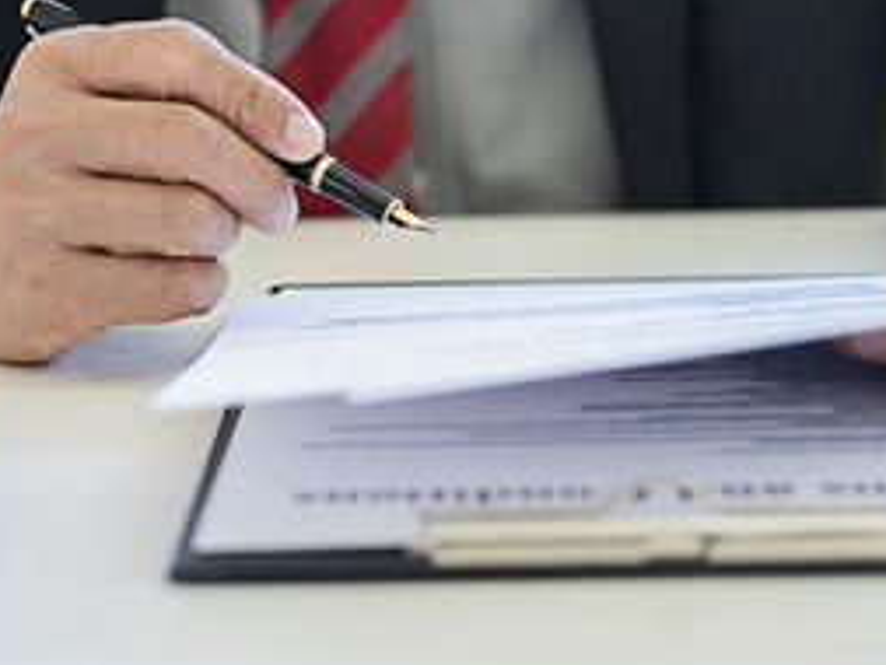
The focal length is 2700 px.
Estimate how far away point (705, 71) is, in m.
1.079
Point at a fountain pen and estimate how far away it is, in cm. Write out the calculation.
Position in the image: (302, 173)
Endpoints: (22, 1), (432, 232)
Span in pixels = sqrt((432 - 22)^2 + (232 - 1)^2) = 471 px
True span ≈ 13.4 cm
Depth = focal length * true span / span in pixels = 2700 * 13.4 / 471 = 76.8 cm
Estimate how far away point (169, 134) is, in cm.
73.8
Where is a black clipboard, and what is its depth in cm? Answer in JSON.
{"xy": [600, 568], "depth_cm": 61.9}
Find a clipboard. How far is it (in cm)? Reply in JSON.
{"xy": [684, 533], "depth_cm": 61.7}
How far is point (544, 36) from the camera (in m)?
1.077
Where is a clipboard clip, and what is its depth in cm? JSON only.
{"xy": [677, 533], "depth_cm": 61.7}
